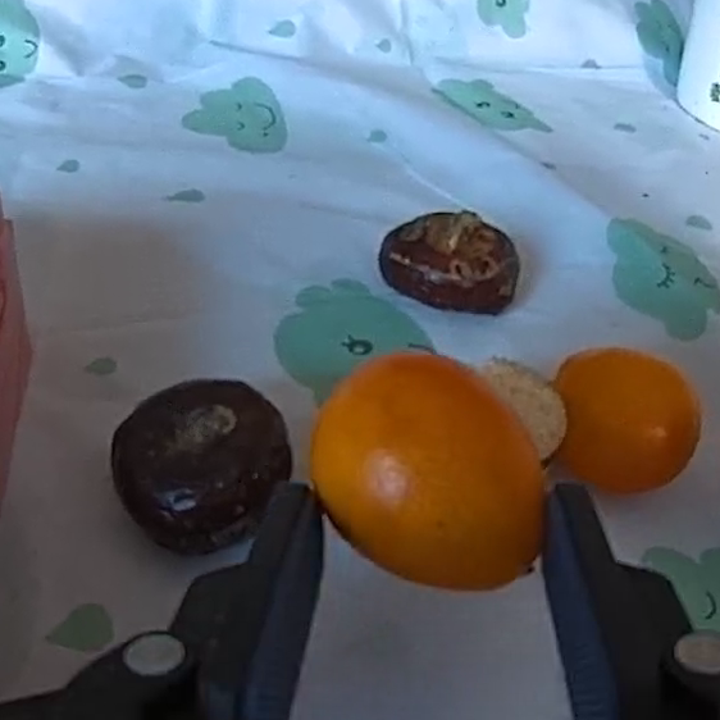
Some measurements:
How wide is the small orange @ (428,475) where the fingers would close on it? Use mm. 39
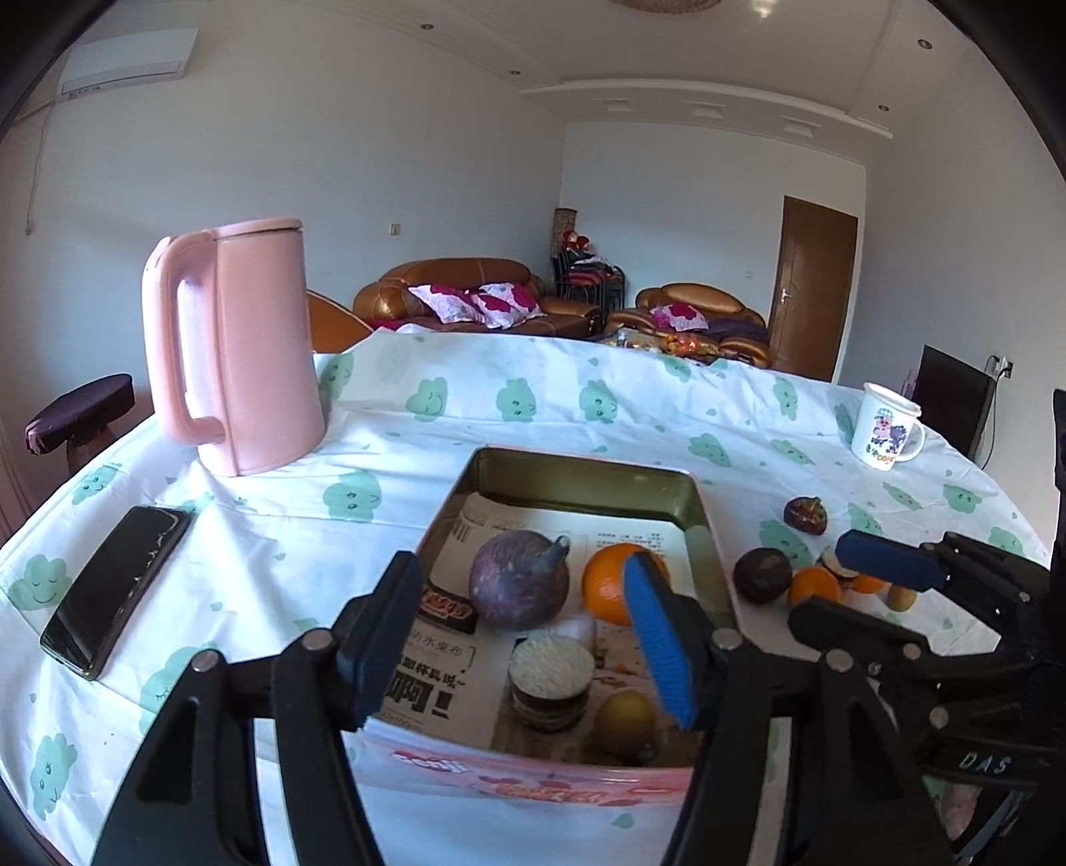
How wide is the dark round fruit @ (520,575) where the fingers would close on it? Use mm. 46
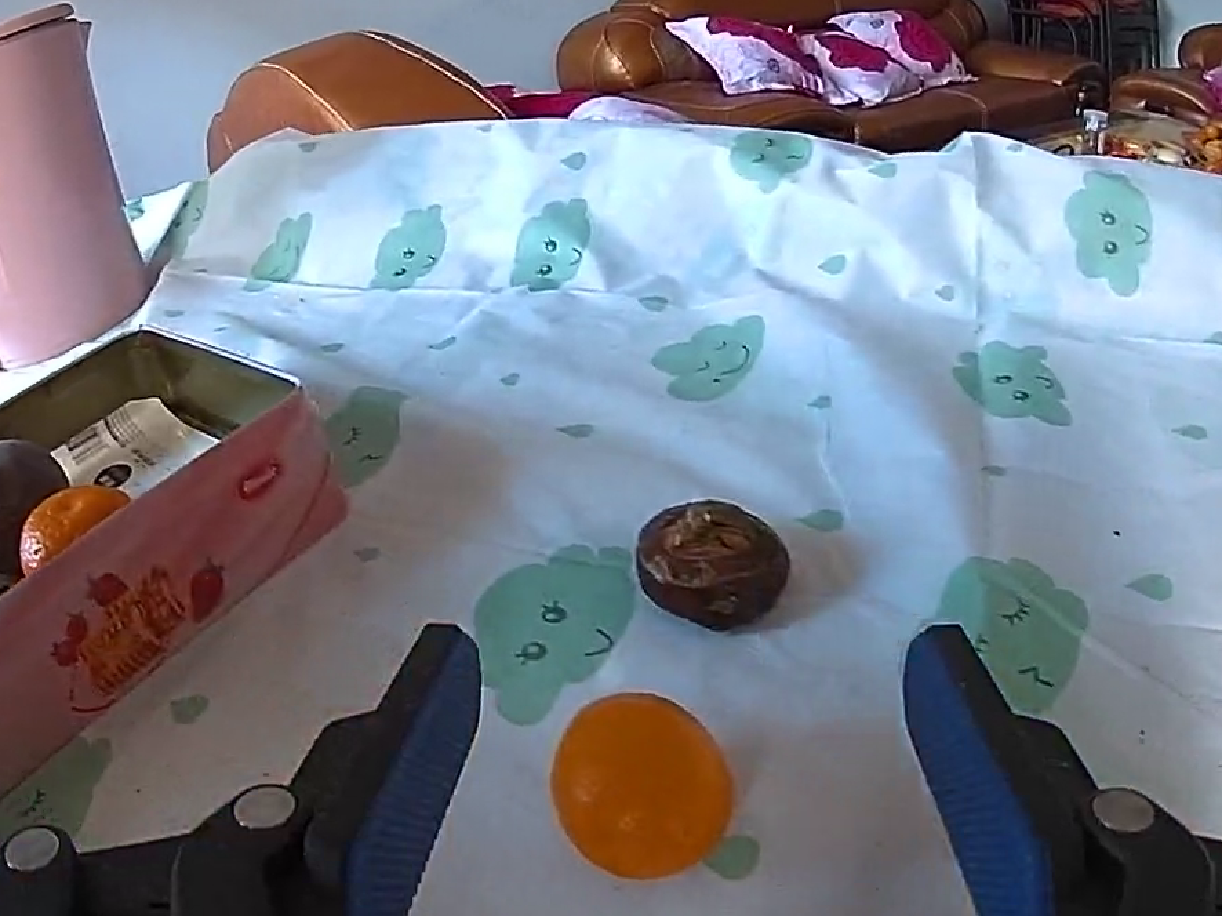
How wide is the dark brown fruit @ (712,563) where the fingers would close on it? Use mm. 42
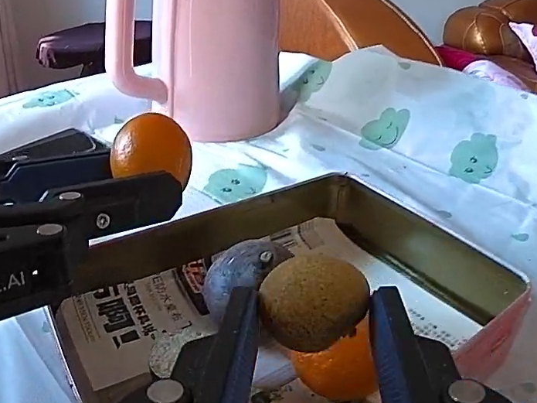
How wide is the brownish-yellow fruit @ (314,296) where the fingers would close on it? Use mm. 27
